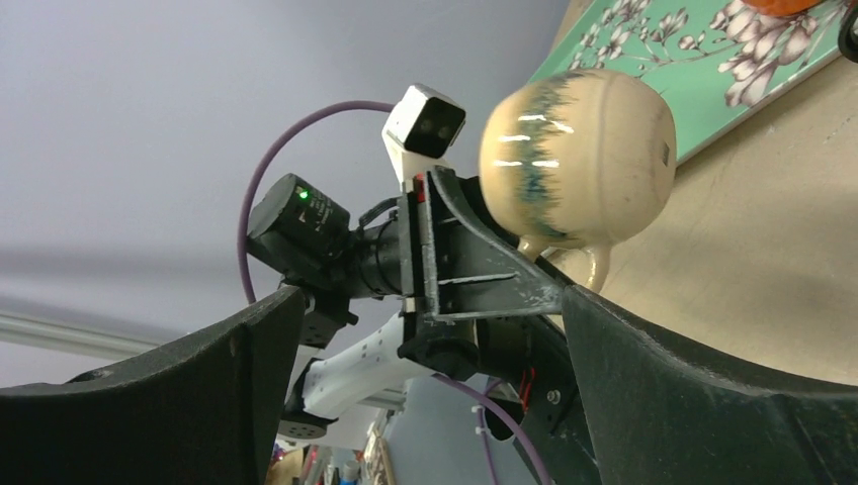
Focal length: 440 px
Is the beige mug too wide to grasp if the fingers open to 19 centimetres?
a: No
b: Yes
a
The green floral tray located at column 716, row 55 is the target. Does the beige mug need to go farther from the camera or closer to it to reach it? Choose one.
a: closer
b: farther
b
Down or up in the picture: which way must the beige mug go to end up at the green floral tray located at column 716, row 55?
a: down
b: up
b
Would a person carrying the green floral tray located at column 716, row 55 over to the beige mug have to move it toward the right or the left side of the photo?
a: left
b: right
a
